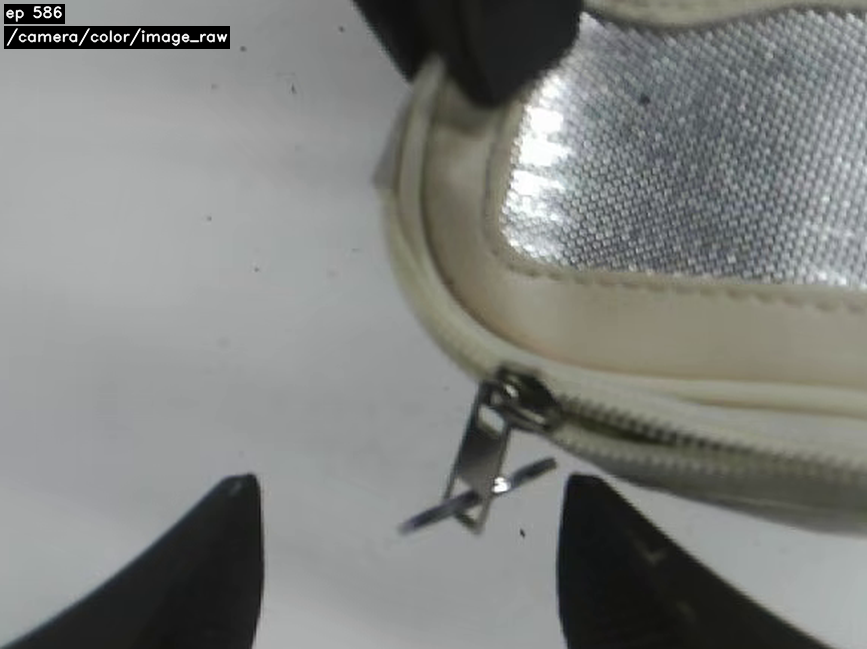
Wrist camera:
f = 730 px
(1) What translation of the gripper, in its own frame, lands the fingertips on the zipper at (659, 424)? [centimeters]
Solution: 3.4 cm right / 2.6 cm up / 1.3 cm back
